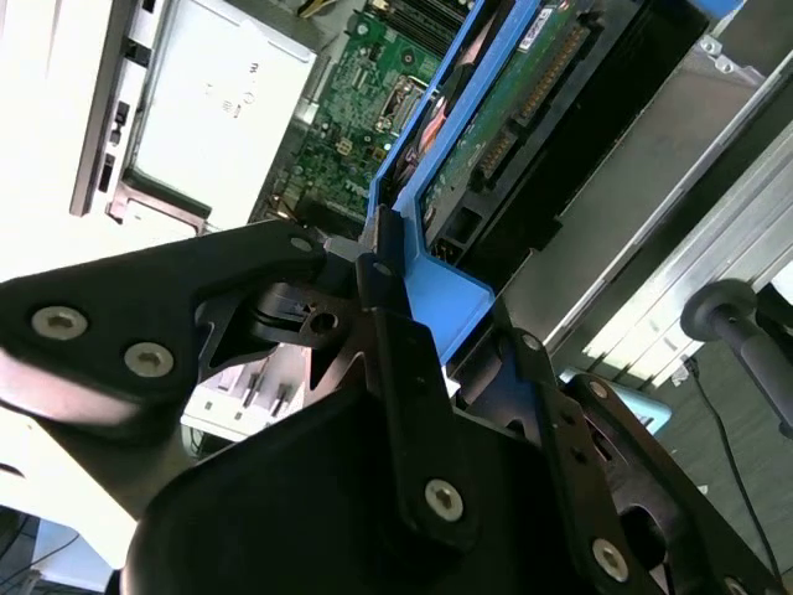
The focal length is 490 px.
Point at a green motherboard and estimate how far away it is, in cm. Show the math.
Position in the image: (381, 74)
Edges: (319, 201), (400, 36)
Size in pixels = √((400 − 319)² + (201 − 36)²) = 184 px
Real size ≈ 15.9 cm
Distance = focal length × real size ÷ size in pixels = 490 × 15.9 ÷ 184 = 42.3 cm
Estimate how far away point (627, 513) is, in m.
0.100
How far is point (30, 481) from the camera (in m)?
0.071
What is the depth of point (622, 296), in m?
0.342
